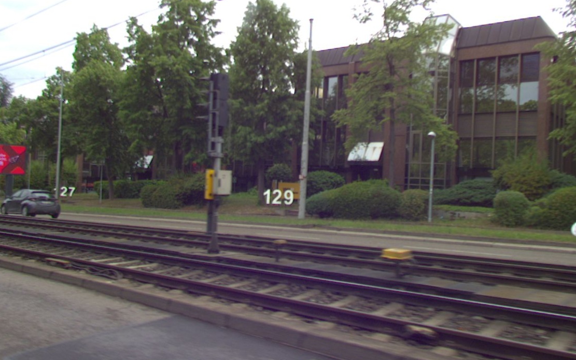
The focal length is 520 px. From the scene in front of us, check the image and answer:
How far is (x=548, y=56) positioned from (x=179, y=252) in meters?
25.8

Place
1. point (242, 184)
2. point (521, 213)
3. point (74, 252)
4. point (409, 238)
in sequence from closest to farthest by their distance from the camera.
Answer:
point (74, 252) < point (409, 238) < point (521, 213) < point (242, 184)

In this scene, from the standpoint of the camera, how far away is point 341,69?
37010mm

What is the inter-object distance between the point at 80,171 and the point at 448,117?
49.3 meters

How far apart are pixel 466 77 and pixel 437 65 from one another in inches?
180

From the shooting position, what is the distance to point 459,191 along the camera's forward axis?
28.5 meters

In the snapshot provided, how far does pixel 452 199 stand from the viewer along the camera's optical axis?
28.1 m

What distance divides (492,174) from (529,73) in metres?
8.41

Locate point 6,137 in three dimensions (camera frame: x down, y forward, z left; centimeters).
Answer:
(-427, 5312, 2912)

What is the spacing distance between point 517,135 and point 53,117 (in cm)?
3907

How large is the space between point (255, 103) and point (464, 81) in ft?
43.7

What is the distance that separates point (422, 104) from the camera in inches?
1041

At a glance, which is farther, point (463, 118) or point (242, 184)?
point (242, 184)

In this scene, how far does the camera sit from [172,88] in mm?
35323

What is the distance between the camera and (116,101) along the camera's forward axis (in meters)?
40.5

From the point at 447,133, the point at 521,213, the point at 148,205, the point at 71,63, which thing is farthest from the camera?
the point at 71,63

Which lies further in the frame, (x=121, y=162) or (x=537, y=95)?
(x=121, y=162)

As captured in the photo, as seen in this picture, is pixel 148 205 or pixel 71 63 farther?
pixel 71 63

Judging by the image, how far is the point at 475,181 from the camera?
1154 inches

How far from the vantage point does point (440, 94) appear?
34065 millimetres

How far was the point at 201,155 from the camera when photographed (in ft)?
116

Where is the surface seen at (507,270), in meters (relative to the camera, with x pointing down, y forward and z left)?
(1.57, 9.34, -3.93)

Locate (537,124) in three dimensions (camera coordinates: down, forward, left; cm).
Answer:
(-303, 2915, -1394)
